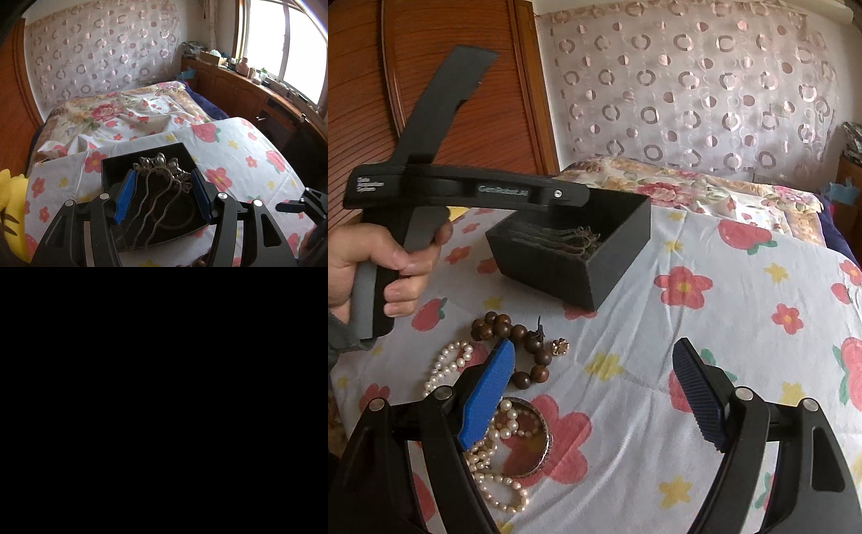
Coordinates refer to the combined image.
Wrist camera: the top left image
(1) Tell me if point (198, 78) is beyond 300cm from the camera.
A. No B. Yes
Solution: A
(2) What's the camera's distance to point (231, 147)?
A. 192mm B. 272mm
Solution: B
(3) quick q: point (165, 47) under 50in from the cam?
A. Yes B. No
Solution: B
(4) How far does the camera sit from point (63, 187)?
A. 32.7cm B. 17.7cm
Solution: B
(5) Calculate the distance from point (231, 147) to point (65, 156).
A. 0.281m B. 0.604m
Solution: B
